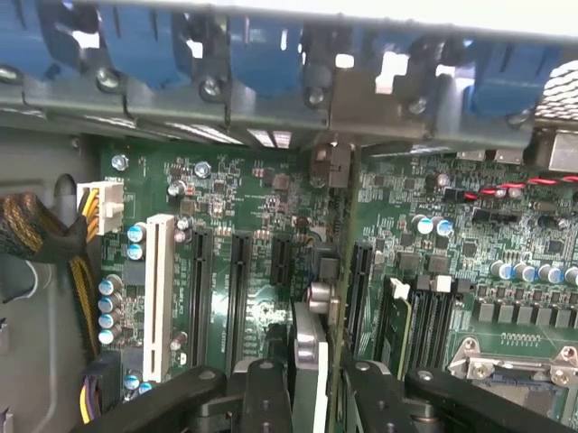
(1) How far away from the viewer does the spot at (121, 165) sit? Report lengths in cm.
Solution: 17.8
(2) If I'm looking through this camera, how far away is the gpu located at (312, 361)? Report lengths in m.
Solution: 0.120
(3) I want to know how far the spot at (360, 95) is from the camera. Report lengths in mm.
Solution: 72
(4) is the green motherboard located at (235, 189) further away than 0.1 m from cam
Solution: Yes.
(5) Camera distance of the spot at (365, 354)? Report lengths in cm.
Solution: 19.4
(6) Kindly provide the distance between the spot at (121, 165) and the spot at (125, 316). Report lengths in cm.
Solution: 8.1
